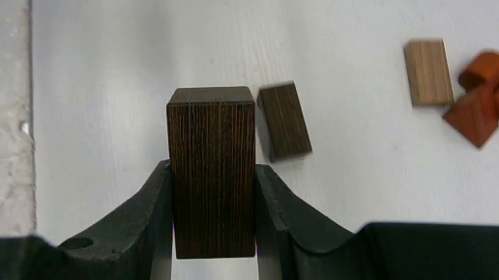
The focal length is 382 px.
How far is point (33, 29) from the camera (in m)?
0.35
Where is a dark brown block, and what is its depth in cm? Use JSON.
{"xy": [211, 134], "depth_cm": 12.9}
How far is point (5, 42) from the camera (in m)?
0.34
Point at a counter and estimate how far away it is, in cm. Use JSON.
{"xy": [119, 23], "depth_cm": 35.2}
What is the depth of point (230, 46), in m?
0.34
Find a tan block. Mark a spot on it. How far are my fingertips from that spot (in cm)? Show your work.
Where the fingertips would meet: pixel (219, 162), depth ≈ 14.9 cm
Tan block: pixel (428, 71), depth ≈ 32.5 cm
Ahead = object depth - fingertip depth = 32.5 - 14.9 = 17.6 cm
Right of the fingertips ≈ 17.8 cm
Down from the fingertips ≈ -5.6 cm
Straight-line distance = √(ahead² + right² + down²) = √(17.6² + 17.8² + (-5.6)²) = 25.7 cm
